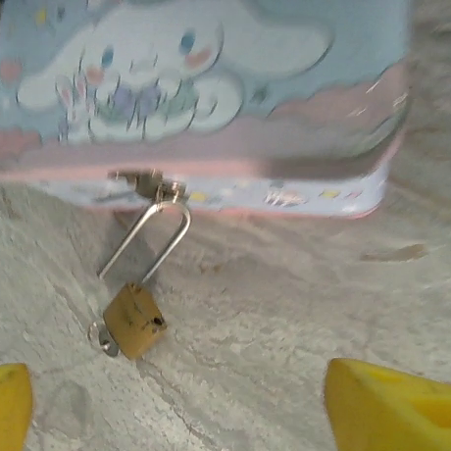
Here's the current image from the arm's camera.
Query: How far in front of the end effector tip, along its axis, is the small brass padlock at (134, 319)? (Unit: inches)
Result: That'd be 3 in.
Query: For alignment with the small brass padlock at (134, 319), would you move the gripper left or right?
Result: Left, as far as I can tell.
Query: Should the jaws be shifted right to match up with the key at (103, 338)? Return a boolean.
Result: False
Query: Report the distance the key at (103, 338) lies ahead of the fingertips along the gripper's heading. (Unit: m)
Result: 0.10 m more.
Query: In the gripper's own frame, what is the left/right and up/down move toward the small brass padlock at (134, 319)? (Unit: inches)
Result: It's 1 in to the left and 2 in down.
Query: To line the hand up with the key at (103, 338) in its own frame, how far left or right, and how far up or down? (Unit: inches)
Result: To line the gripper up with the key at (103, 338) in its own frame, it should move 2 in to the left and 3 in down.
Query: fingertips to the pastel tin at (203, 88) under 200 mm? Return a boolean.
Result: True
